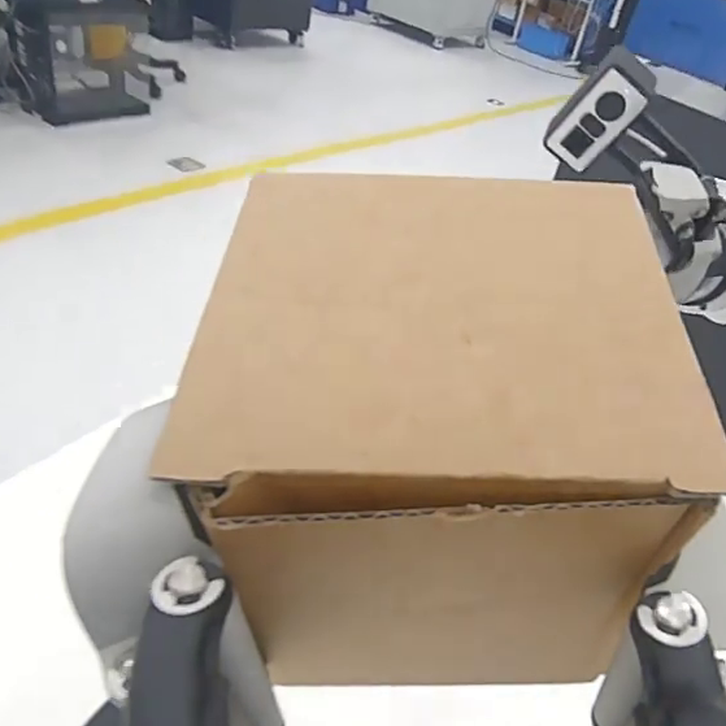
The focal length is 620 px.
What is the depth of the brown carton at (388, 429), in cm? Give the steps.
Physical span: about 8.4 cm
Edges: (165, 429), (721, 429)
Span in pixels = 721 - 165 = 556 px
Distance from the camera = focal length * physical span / span in pixels = 620 * 8.4 / 556 = 9.4 cm
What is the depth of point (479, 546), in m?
0.098
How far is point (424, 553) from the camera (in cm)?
9.9
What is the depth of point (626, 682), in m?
0.096
